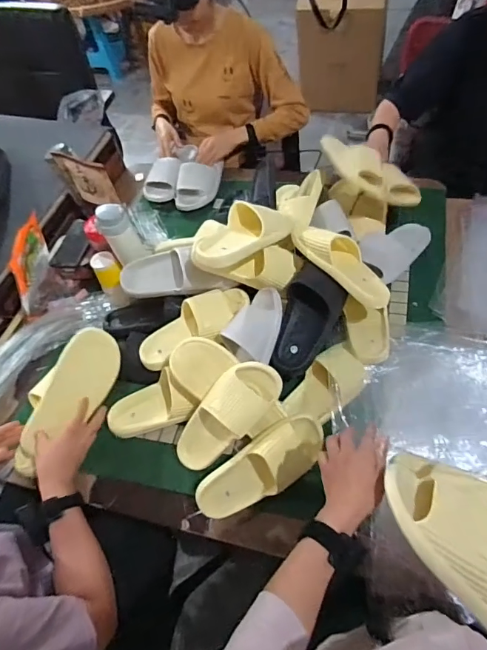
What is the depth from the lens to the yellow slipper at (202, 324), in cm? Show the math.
Edge pixels: (152, 371), (235, 288)
Actual span across the line of sight ≈ 24.2 cm
Span in pixels = √((235 − 152)² + (371 − 288)²) = 117 px
Focal length ≈ 430 px
Depth = focal length × actual span / span in pixels = 430 × 24.2 / 117 = 88.9 cm
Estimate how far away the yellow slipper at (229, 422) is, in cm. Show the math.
Edge pixels: (271, 367), (182, 463)
Actual span across the line of sight ≈ 23.4 cm
Span in pixels = √((271 − 182)² + (463 − 367)²) = 131 px
Depth = focal length × actual span / span in pixels = 430 × 23.4 / 131 = 76.8 cm
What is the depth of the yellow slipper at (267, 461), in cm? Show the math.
Edge pixels: (203, 515), (320, 424)
Actual span across the line of sight ≈ 25.5 cm
Span in pixels = √((320 − 203)² + (515 − 424)²) = 148 px
Depth = focal length × actual span / span in pixels = 430 × 25.5 / 148 = 74.1 cm
